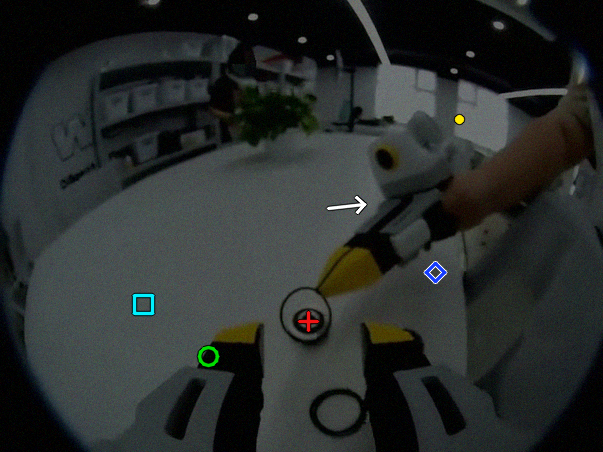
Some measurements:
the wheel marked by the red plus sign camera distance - 0.17 m
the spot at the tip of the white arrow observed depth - 0.42 m
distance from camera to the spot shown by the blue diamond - 0.24 m
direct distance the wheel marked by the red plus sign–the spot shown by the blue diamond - 0.20 m
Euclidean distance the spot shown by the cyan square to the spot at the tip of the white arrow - 0.44 m
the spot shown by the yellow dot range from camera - 3.22 m
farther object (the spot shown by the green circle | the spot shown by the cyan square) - the spot shown by the cyan square
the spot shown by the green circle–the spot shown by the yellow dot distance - 5.59 m
